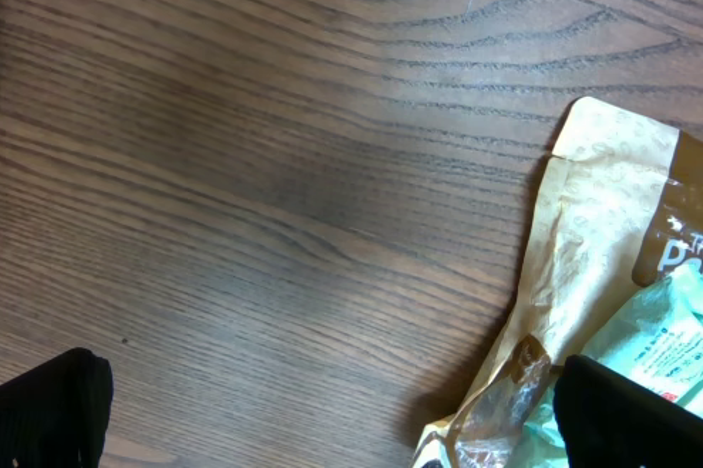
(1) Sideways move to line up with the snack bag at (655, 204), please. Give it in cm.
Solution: right 13.6 cm
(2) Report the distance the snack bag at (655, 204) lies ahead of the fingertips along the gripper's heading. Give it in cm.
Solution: 10.0 cm
